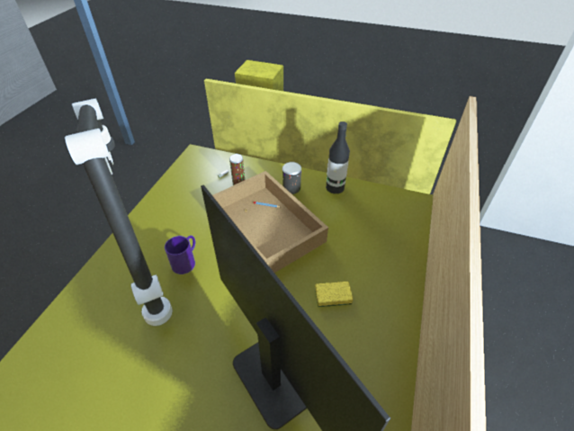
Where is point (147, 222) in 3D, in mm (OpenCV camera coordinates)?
(-521, 27, 1422)

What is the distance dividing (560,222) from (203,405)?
233.9 cm

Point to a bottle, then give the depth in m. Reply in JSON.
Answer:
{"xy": [338, 162], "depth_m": 1.419}

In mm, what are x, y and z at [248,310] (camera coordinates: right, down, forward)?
(-97, 241, 967)

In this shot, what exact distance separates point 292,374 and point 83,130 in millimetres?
726

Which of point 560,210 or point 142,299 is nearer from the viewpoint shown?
point 142,299

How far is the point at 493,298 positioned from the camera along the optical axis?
2.13 meters

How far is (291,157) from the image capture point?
1933 millimetres

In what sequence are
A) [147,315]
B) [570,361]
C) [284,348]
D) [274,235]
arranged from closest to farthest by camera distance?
[284,348]
[147,315]
[274,235]
[570,361]

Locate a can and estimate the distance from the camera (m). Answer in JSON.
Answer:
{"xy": [237, 168], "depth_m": 1.484}

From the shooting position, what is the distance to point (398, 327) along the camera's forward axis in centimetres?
112.7

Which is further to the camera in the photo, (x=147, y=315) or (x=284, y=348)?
(x=147, y=315)

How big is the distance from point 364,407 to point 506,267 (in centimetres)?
209.3

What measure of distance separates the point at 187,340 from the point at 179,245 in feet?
1.05

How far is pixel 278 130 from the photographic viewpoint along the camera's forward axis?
184.5 centimetres

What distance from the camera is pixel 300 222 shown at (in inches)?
55.84

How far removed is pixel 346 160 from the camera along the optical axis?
142.7 cm

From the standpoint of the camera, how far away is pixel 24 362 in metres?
1.05

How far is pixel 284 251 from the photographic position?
4.037 ft

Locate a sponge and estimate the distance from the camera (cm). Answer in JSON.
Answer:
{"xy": [333, 294], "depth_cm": 117.4}
